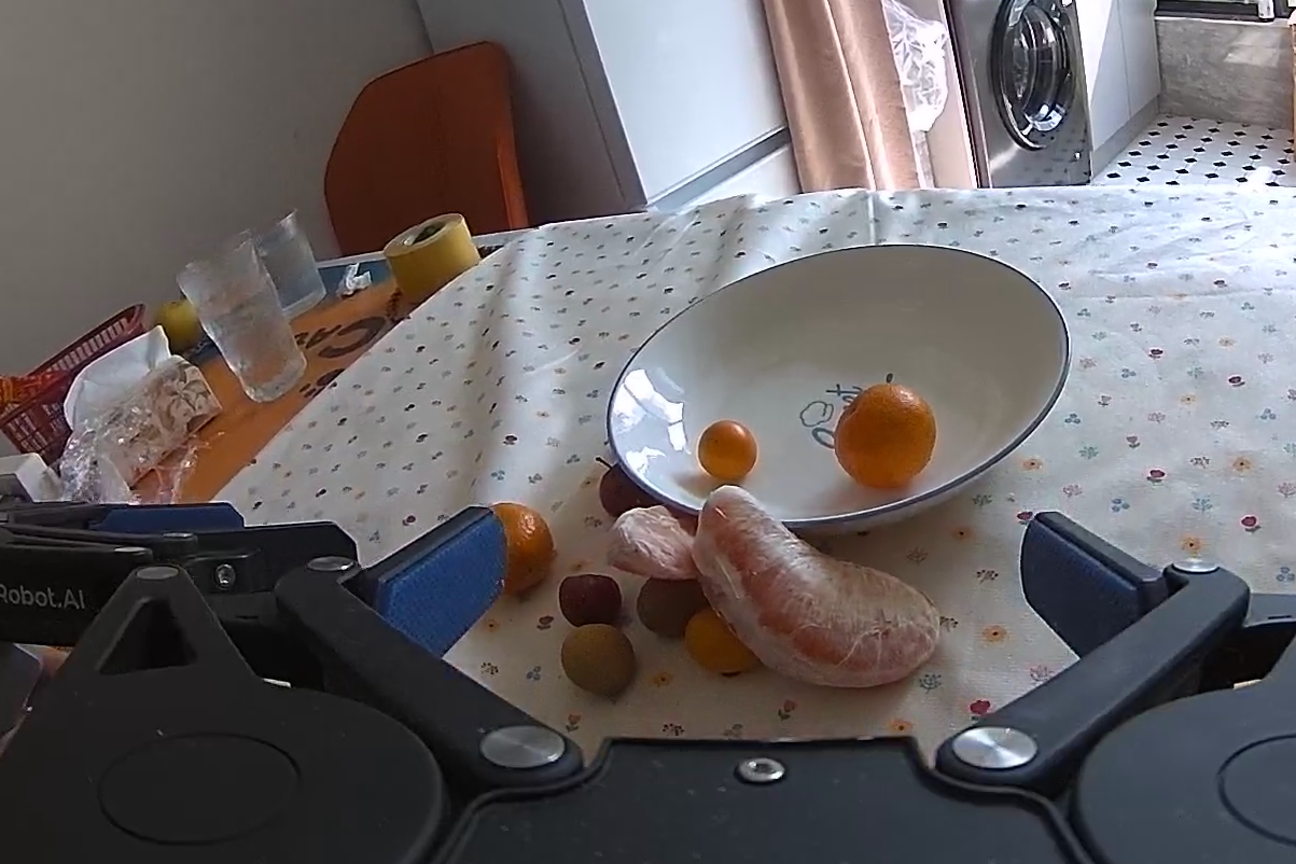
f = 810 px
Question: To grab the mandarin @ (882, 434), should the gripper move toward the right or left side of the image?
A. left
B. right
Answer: B.

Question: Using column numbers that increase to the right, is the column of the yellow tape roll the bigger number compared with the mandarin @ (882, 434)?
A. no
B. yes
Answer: A.

